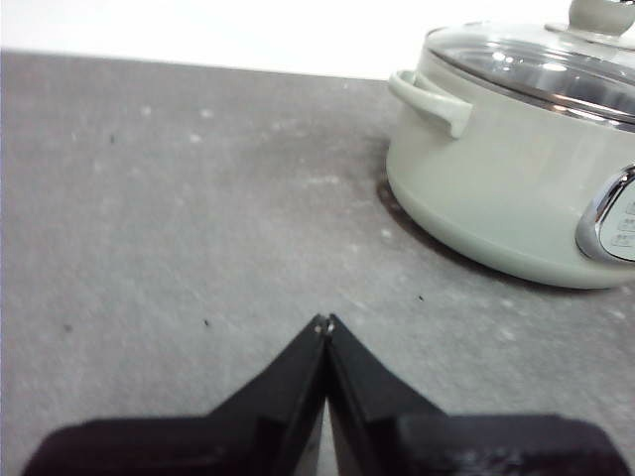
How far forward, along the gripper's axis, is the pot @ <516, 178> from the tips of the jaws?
172 mm
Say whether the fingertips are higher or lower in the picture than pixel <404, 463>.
Higher
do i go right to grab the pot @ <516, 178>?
Yep
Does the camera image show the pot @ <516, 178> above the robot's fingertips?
Yep
